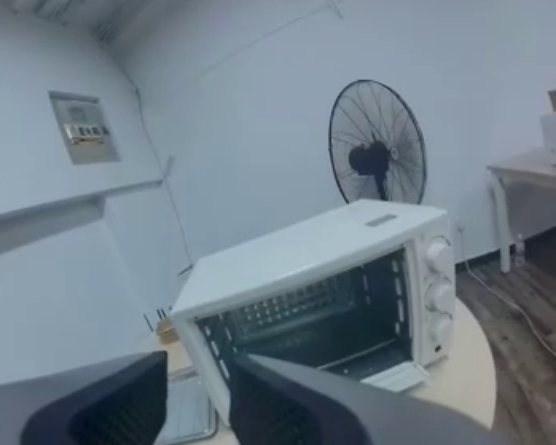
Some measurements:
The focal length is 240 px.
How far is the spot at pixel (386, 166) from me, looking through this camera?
52.7 in
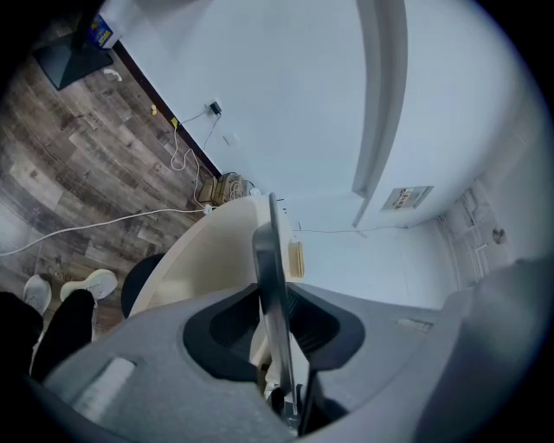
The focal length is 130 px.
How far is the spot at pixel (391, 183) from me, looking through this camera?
35.8 in
